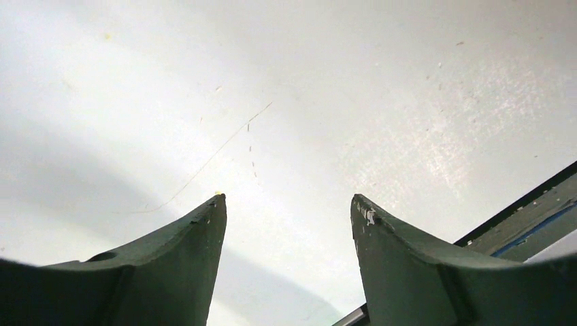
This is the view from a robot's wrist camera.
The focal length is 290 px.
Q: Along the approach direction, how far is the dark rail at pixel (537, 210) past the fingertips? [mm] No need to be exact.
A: 119
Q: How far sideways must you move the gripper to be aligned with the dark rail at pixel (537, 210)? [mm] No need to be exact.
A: right by 333
